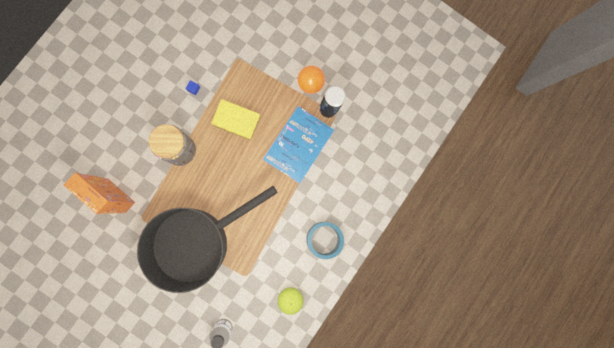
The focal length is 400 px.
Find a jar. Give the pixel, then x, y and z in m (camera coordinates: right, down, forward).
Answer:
(171,145), at (-0.314, -0.067, 0.931)

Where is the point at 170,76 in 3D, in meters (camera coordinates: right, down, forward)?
(-0.374, -0.267, 1.096)

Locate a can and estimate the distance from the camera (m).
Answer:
(332, 101), 0.989 m

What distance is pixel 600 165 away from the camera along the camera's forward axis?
86.11 inches

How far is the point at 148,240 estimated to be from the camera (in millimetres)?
1000

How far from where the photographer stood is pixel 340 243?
1048 mm

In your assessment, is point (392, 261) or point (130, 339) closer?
point (130, 339)

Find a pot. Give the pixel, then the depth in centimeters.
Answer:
(187, 246), 105.6 centimeters

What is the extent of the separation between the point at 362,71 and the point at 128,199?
723 mm

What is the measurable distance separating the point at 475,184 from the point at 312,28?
139.2 centimetres

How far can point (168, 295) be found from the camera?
1.046 m

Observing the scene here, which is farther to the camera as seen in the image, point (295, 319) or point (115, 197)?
point (295, 319)

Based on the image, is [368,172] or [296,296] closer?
[296,296]

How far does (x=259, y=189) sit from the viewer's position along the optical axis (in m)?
1.089

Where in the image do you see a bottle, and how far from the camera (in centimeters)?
(221, 334), 95.2 centimeters

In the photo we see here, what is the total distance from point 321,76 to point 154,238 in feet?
2.009

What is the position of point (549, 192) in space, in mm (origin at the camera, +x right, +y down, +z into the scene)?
(1293, 97, 2149)

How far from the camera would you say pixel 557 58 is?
1916mm

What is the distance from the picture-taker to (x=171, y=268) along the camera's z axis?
41.24 inches

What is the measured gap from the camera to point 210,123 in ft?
3.584

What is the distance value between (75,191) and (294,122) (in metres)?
0.551
